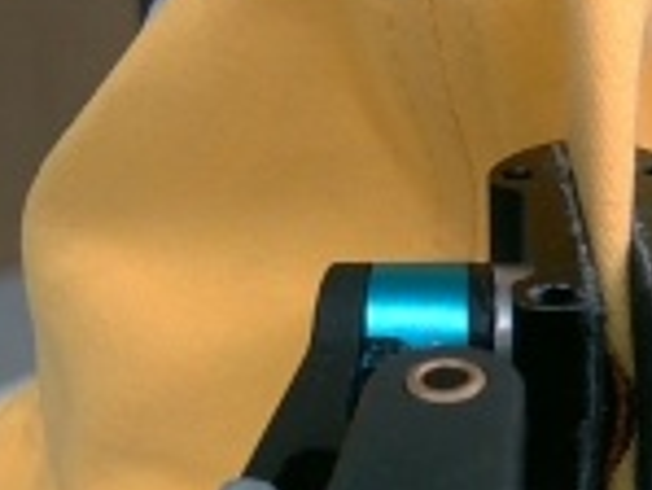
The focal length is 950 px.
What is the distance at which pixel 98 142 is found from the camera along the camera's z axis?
168mm

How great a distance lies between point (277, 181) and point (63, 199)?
0.126 feet

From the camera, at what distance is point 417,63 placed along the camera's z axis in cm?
13.6

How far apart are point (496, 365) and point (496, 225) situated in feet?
0.139

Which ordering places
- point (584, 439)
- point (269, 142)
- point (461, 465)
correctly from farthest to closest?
point (269, 142), point (584, 439), point (461, 465)

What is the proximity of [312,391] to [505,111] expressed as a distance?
0.226 feet

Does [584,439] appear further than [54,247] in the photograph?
No

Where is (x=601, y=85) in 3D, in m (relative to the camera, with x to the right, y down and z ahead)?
(0.031, -0.018, 0.104)

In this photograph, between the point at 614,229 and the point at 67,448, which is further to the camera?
the point at 67,448

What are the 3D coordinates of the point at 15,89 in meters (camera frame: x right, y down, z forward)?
(-0.519, -0.268, 1.712)

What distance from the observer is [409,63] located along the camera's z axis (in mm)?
137

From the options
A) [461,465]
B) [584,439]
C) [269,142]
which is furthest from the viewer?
[269,142]

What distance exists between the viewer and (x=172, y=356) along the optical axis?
0.168 meters

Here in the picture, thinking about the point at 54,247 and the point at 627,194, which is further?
the point at 54,247

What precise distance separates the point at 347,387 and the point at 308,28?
77 millimetres

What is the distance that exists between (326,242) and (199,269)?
0.022 m

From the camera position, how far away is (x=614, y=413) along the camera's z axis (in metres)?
0.089

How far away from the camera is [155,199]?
168mm

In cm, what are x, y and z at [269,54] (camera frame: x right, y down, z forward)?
(-0.8, -3.0, 14.9)

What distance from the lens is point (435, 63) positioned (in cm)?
13.4

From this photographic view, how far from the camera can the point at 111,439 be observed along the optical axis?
171 millimetres

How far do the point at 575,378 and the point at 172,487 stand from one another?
0.330 feet

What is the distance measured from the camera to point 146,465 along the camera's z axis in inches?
6.67
